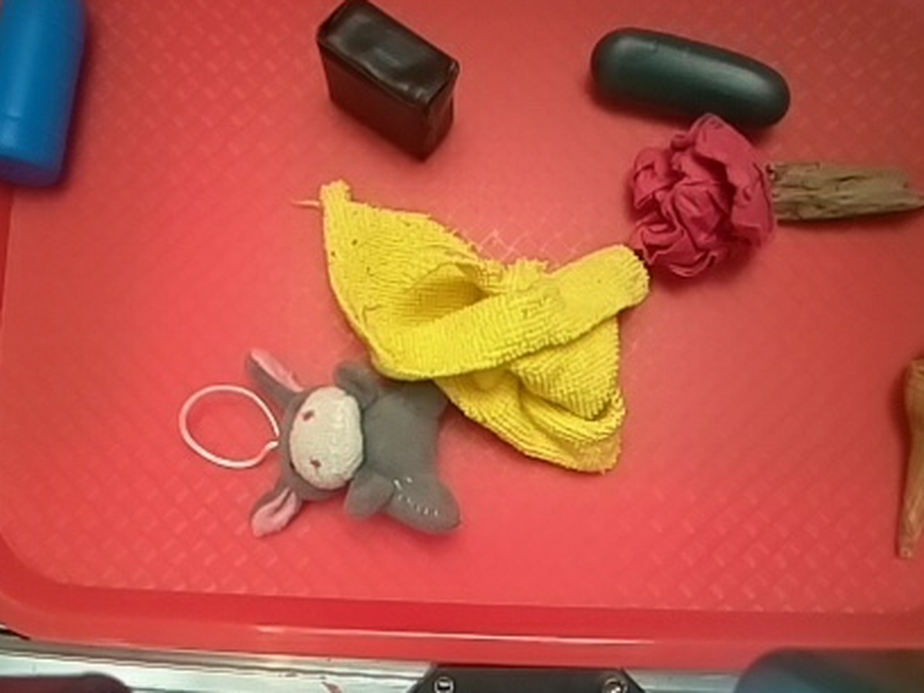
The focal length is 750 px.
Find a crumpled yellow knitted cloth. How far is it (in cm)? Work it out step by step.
Position in the image: (490, 329)
Edge pixels: (336, 300), (619, 362)
Size in pixels = sqrt((619 - 336)^2 + (362 - 300)^2) = 290 px
Physical size: about 10.2 cm
Distance from the camera = focal length * physical size / size in pixels = 750 * 10.2 / 290 = 26.4 cm
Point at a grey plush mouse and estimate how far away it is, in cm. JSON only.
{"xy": [343, 447], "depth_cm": 25.2}
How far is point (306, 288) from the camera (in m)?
0.293
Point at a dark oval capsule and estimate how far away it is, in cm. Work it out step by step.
Position in the image: (689, 78)
Edge pixels: (591, 57), (786, 106)
Size in pixels = sqrt((786 - 591)^2 + (106 - 57)^2) = 201 px
Physical size: about 7.6 cm
Distance from the camera = focal length * physical size / size in pixels = 750 * 7.6 / 201 = 28.4 cm
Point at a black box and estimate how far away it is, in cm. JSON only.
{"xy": [386, 73], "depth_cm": 25.3}
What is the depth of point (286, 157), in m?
0.297
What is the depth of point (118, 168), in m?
0.299
